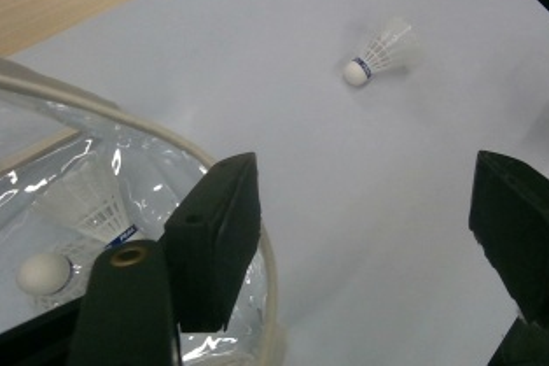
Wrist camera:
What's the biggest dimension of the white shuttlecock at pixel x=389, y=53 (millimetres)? About 78 millimetres, I think.
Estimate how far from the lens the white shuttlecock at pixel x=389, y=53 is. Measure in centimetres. Maybe 39.5 centimetres.
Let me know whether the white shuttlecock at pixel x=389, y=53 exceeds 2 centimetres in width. yep
